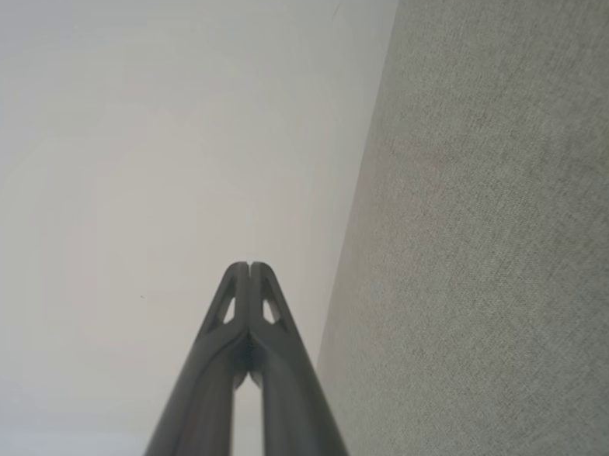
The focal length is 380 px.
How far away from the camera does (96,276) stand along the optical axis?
1.867ft

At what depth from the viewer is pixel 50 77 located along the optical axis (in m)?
0.43

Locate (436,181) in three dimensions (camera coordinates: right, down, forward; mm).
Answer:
(79, -29, 247)

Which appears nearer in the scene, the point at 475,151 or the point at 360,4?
the point at 475,151

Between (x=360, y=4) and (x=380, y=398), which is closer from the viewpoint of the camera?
(x=380, y=398)

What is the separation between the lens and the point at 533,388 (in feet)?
0.58

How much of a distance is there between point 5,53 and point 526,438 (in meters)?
0.59

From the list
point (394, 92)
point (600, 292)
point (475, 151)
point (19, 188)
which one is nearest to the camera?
point (600, 292)

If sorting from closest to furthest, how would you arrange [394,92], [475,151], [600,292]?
1. [600,292]
2. [475,151]
3. [394,92]

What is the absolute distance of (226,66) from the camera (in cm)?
47.3

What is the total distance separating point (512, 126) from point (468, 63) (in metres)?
0.05

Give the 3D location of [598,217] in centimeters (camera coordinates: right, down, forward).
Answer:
(10.0, -0.4, 14.5)

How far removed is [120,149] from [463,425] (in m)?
0.48

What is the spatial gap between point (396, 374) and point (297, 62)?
15.08 inches

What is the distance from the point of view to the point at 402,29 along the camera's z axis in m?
0.30

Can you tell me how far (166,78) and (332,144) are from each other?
0.24 meters

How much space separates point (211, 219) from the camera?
567mm

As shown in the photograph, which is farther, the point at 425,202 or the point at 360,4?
the point at 360,4

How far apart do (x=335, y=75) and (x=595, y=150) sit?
0.41 metres

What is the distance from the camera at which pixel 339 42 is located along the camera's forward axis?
0.50 metres

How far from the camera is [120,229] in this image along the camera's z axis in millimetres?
542

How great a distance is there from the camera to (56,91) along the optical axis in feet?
1.43

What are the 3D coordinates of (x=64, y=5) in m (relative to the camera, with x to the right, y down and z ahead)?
(-0.280, -0.262, 0.396)
